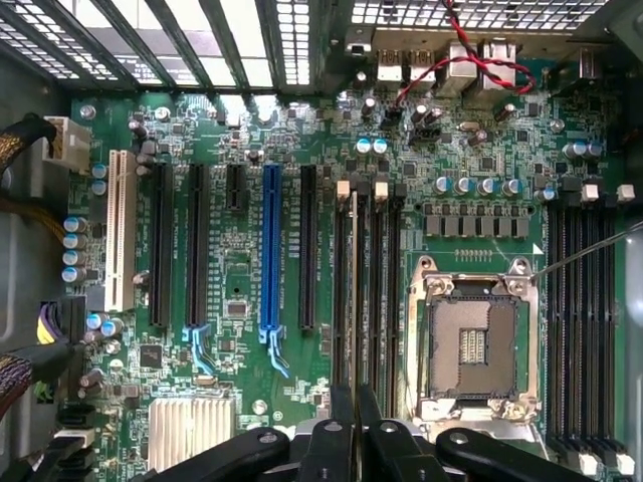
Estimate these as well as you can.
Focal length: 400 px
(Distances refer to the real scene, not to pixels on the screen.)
From point x=450, y=454 to point x=84, y=130 it is 0.234 m.
The scene depth at point x=273, y=156 is 0.227 m.
Point x=543, y=197 lies at roughly 0.225 m from the camera.
